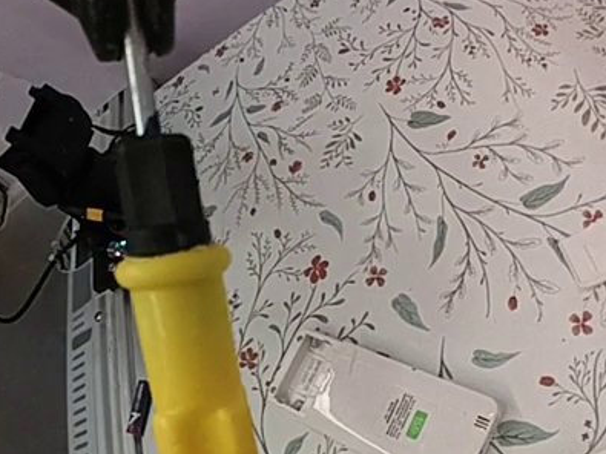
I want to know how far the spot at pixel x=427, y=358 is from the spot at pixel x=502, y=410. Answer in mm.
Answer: 55 mm
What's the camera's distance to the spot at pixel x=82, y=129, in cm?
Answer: 43.8 cm
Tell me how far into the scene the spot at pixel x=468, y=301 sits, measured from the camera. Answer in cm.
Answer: 29.3 cm
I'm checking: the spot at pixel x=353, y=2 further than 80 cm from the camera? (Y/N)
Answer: N
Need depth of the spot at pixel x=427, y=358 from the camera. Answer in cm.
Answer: 28.9 cm
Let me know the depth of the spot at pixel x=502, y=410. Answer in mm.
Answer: 253 mm
